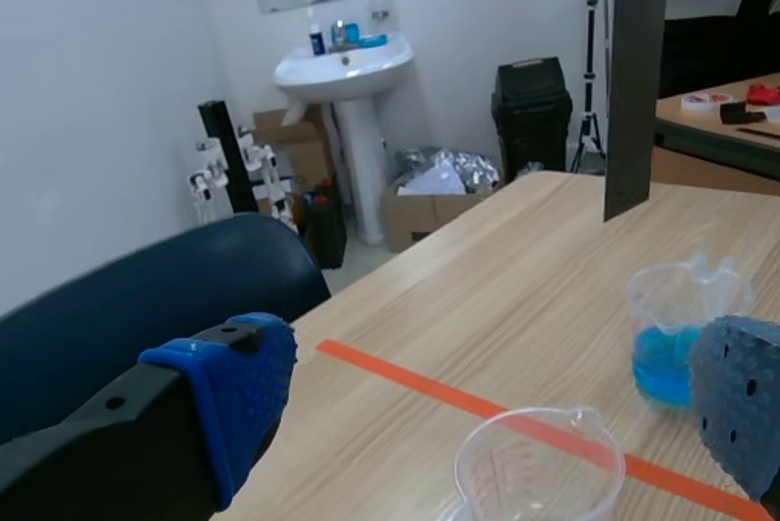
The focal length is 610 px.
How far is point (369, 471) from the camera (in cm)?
47.3
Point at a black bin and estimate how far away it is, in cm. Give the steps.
Location: (530, 100)
Edge pixels: (496, 125), (571, 111)
Size in pixels = √((571 - 496)² + (125 - 111)²) = 76 px
Physical size ≈ 32.1 cm
Depth = focal length × physical size / size in pixels = 610 × 32.1 / 76 = 257.6 cm
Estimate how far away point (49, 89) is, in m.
1.77
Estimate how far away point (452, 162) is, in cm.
261.4
